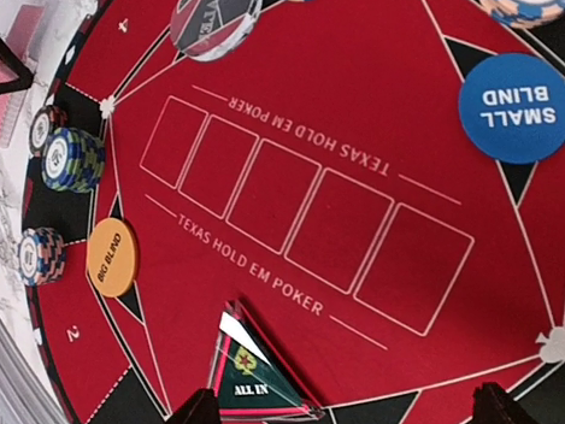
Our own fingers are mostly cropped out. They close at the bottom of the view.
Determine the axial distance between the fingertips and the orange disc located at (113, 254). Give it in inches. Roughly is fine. I'd say 5 inches.
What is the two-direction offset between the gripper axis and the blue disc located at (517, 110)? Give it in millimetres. Move 71 millimetres right and 52 millimetres up.
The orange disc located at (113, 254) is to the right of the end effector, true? No
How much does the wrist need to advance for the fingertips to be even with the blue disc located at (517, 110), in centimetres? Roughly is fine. 10 centimetres.
